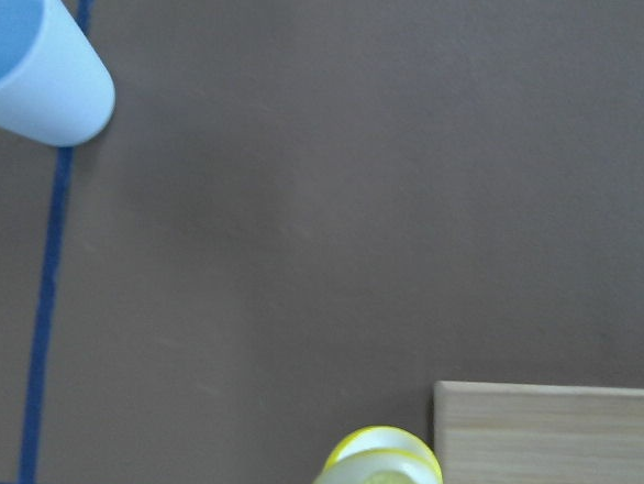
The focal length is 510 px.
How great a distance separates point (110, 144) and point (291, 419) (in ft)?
0.619

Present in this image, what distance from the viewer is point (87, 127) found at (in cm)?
28.5

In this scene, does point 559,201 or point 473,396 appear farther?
point 559,201

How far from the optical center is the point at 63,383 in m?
0.281

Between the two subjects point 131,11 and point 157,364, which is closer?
point 157,364

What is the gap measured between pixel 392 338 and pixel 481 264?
0.205 feet

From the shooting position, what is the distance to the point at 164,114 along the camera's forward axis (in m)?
0.301

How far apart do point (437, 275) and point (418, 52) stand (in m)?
0.130

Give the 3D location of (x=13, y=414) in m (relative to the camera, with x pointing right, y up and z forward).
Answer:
(-0.168, -0.094, 0.279)

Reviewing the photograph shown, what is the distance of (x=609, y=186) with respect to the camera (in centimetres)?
27.5

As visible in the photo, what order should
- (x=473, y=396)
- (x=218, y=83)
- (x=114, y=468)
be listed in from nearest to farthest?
(x=473, y=396) → (x=114, y=468) → (x=218, y=83)

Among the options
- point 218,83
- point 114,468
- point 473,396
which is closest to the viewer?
point 473,396

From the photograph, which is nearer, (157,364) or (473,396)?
(473,396)

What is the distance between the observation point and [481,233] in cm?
27.6

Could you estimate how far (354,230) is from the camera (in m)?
0.282

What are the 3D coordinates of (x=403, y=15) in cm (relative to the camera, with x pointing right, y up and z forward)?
(4.8, 13.3, 29.9)

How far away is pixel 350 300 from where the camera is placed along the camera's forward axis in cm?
27.6

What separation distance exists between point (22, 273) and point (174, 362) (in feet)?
0.337

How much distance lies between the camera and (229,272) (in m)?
0.284

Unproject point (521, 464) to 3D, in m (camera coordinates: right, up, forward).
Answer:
(0.095, -0.106, 0.240)

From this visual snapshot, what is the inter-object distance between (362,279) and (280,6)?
0.172m

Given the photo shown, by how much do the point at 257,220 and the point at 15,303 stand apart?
144mm

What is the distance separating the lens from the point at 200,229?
289 mm
